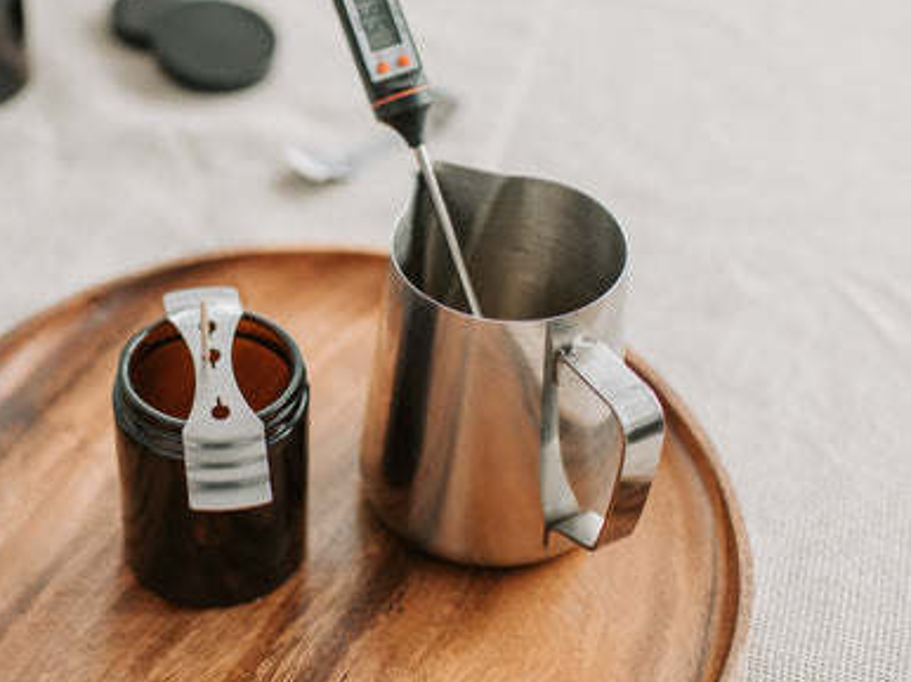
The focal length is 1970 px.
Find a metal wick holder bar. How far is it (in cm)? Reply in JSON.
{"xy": [218, 407], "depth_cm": 68.2}
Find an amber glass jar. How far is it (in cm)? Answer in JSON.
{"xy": [161, 468], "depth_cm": 68.4}
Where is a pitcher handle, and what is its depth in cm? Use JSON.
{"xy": [631, 447], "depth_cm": 65.3}
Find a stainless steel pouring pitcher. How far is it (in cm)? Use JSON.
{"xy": [508, 381], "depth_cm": 68.2}
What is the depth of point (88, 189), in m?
0.963
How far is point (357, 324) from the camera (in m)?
0.854
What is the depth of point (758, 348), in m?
0.872
